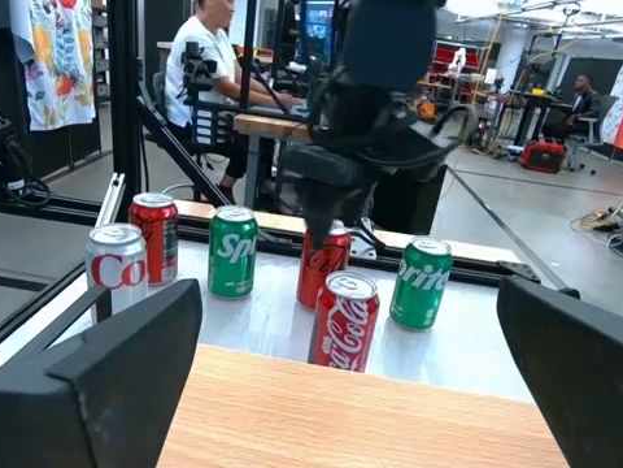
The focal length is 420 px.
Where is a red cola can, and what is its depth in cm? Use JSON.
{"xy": [152, 213], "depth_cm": 57.0}
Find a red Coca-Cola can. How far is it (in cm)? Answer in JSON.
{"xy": [348, 298], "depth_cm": 42.5}
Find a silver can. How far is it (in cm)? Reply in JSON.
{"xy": [114, 251], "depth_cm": 45.9}
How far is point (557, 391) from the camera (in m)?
0.086
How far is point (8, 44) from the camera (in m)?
2.789
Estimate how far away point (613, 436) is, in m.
0.073
